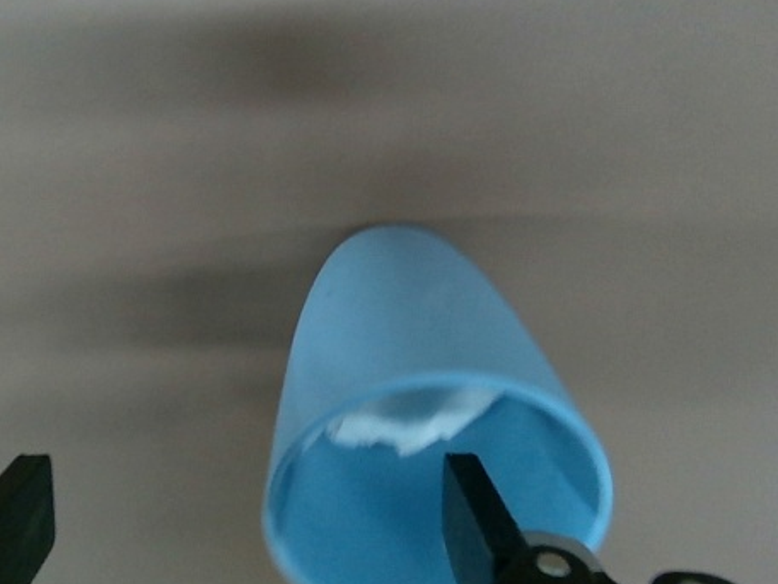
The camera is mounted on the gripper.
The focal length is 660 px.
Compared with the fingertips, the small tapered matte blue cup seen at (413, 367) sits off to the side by 4cm to the right.
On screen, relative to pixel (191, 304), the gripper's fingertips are lower.
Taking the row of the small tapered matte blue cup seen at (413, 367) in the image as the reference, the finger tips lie below it.
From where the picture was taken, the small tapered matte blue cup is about 15cm away.
